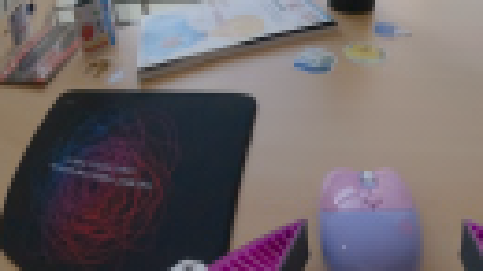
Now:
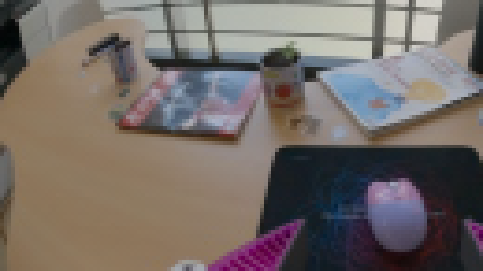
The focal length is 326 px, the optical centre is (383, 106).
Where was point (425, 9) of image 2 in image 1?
out of view
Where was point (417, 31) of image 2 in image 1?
out of view
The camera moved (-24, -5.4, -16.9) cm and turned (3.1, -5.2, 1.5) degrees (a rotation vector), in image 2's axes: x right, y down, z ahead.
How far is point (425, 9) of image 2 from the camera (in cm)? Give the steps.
Match in image 1: out of view, so can't triangulate
Estimated depth ≈ 174.3 cm
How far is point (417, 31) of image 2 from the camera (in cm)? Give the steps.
Match in image 1: out of view, so can't triangulate
Estimated depth ≈ 185.6 cm
